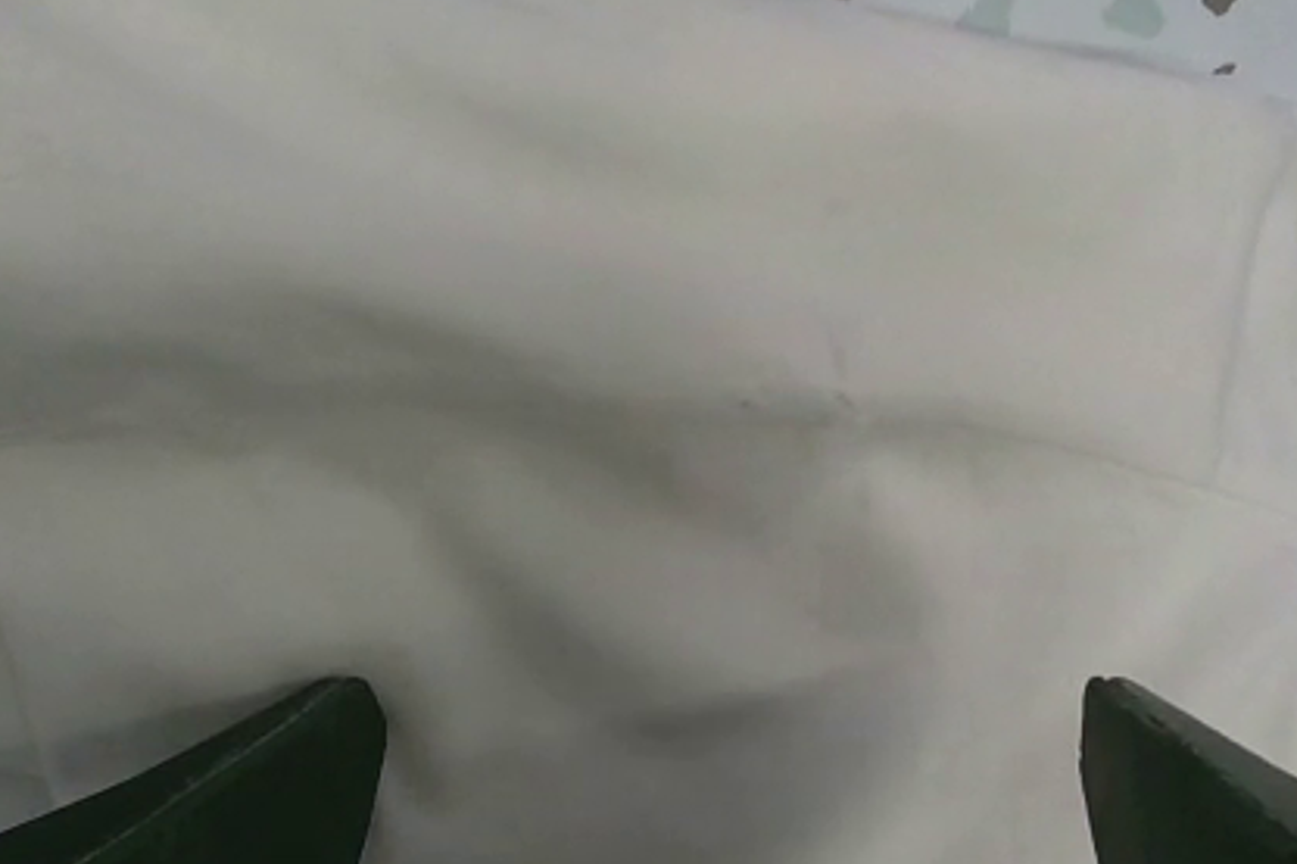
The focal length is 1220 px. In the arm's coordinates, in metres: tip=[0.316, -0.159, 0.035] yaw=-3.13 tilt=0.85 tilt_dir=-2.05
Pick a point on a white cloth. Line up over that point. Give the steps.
White cloth: pixel (718, 385)
Where the gripper would land: (643, 658)
Offset right in the image ≈ 0.010 m
Offset up in the image ≈ 0.038 m
Image right, in the arm's axes = (cos(yaw), sin(yaw)) = (cos(-3.13), sin(-3.13)) = (-1.000, -0.012)
Image up, in the arm's axes = (-sin(yaw), cos(yaw)) = (0.012, -1.000)
Move = offset right × image right + offset up × image up = 0.010 × (-1.000, -0.012) + 0.038 × (0.012, -1.000) = (-0.010, -0.038) m
Goal = tip + move = (0.316, -0.159) + (-0.010, -0.038) = (0.306, -0.197) m
Distance to move = √((-0.010)² + (-0.038)²) = 0.039 m
Lined up to begin with (within 0.02 m)? 0.039 ≥ 0.02, so no
